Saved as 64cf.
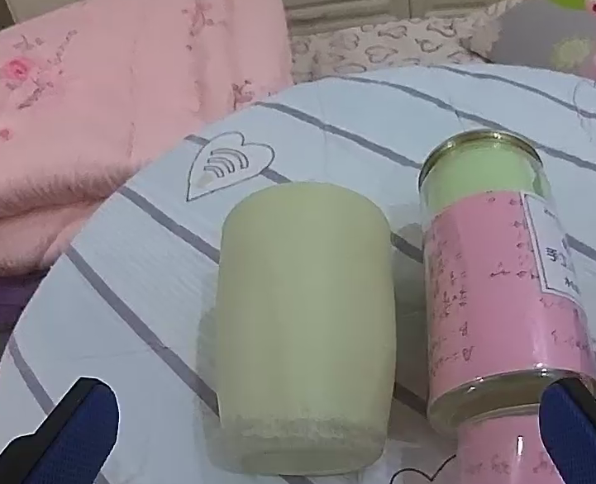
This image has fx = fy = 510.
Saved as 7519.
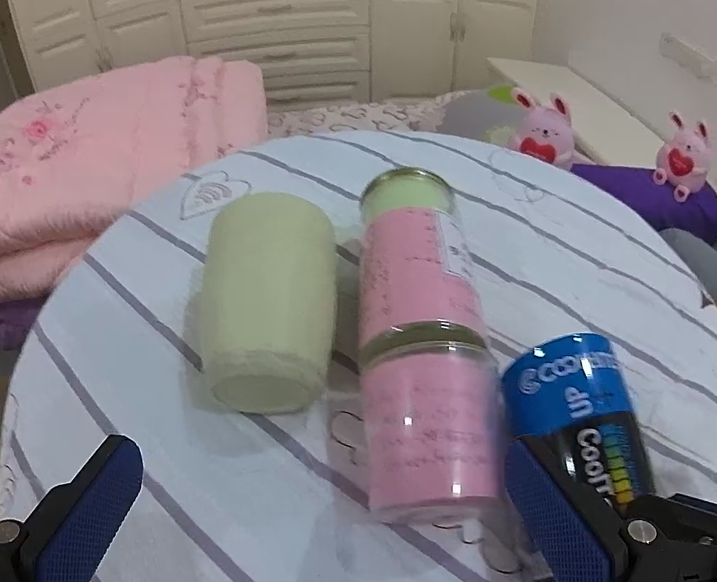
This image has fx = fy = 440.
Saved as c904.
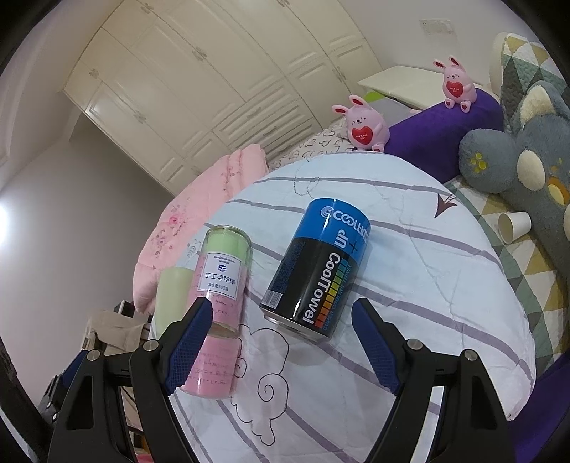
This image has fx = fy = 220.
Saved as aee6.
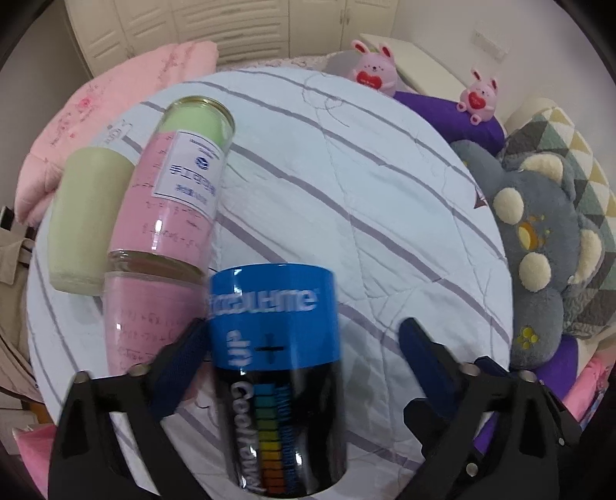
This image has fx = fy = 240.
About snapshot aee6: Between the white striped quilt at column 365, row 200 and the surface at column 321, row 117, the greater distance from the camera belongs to the surface at column 321, row 117.
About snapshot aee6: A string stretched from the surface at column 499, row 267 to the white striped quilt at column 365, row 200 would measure 143 mm.
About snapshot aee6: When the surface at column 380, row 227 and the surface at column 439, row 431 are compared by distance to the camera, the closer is the surface at column 439, row 431.
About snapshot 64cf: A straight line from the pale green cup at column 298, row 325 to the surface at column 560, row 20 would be 1198 mm long.
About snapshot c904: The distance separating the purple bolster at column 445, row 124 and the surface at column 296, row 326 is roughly 622 mm.
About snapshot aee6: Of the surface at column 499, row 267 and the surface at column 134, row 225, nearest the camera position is the surface at column 134, row 225.
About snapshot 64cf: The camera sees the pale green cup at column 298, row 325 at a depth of 181 mm.
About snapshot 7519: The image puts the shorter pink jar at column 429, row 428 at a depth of 168 mm.
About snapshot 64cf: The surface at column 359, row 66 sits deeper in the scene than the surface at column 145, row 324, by 1020 mm.
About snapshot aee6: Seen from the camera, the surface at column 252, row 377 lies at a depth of 80 mm.
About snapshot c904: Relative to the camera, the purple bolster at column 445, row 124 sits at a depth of 399 mm.
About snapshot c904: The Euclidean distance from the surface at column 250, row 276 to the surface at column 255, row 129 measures 1786 mm.
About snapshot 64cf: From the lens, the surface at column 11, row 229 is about 763 mm away.
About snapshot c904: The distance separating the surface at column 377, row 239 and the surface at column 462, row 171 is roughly 522 mm.
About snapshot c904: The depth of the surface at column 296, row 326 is 151 mm.
